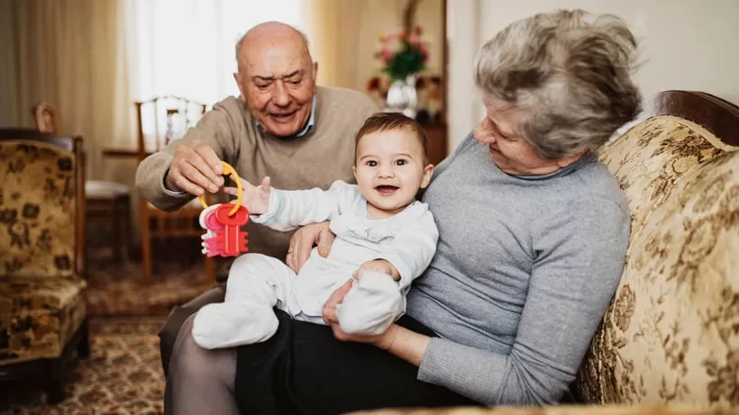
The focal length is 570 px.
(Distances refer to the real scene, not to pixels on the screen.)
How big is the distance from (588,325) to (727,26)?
30.7 inches

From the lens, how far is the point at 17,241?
244cm

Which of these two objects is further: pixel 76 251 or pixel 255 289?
pixel 76 251

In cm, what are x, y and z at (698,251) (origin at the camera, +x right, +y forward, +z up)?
(48, 84, -6)

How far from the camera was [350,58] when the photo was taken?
533 centimetres

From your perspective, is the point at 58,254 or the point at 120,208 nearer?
the point at 58,254

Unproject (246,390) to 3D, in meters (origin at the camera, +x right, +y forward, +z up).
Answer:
(-0.24, 1.14, -0.36)

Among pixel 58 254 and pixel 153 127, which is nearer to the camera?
pixel 58 254

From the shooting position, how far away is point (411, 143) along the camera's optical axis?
1.33 meters

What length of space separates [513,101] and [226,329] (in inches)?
27.4

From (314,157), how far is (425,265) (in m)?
0.76

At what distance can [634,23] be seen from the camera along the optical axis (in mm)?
1682

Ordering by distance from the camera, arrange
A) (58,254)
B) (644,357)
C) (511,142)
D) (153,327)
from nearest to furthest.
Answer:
(644,357) < (511,142) < (58,254) < (153,327)

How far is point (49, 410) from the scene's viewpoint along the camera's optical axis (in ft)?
7.42

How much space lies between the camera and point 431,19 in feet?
16.9

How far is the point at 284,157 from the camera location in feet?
6.03

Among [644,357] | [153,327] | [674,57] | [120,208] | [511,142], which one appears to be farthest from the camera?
[120,208]

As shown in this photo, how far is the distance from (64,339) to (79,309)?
0.23m

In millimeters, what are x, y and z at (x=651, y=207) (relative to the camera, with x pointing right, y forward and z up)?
(525, 1070, 0)

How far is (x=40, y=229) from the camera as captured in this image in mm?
2459

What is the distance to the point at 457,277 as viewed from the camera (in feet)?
4.07

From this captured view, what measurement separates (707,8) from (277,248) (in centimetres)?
135

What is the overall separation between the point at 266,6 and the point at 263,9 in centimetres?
3
